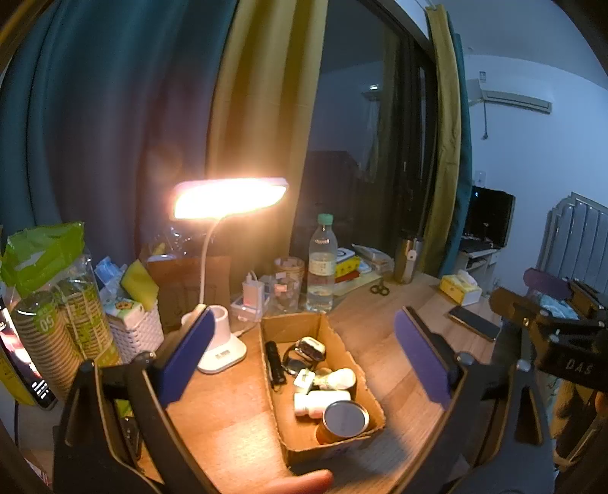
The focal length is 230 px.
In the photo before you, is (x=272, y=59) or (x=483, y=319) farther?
(x=483, y=319)

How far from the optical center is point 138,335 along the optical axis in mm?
256

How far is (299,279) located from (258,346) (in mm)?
184

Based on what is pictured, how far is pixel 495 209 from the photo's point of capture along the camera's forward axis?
1400mm

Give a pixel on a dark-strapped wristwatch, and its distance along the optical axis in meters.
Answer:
(306, 352), 0.332 meters

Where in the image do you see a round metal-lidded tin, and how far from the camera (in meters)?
(345, 418), 0.215 meters

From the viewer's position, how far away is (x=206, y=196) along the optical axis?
0.207 meters

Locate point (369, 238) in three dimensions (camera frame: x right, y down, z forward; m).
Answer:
(0.403, -0.051, 1.353)

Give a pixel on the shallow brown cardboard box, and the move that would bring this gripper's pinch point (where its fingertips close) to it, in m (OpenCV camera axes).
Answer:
[289, 327], offset (-0.023, 0.118, 0.294)

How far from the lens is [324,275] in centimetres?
50.5

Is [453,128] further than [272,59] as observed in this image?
Yes

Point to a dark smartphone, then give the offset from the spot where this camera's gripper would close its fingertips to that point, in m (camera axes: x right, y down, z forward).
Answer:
(475, 323), offset (0.453, 0.166, 0.328)

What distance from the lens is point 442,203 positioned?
3.718 ft

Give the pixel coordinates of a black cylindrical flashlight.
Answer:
(274,366)

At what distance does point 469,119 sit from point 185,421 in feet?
5.641

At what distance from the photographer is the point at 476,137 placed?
155.9cm

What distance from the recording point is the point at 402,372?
35.7 centimetres

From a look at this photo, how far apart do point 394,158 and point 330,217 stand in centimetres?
99.8

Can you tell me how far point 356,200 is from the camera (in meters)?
1.145

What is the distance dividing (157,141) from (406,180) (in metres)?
1.227

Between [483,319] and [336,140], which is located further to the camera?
[336,140]

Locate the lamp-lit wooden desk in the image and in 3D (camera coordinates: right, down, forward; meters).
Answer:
(236, 410), at (-0.095, 0.240, 0.269)

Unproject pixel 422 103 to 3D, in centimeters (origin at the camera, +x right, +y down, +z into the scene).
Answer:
(77.7, -91.8, 114.6)
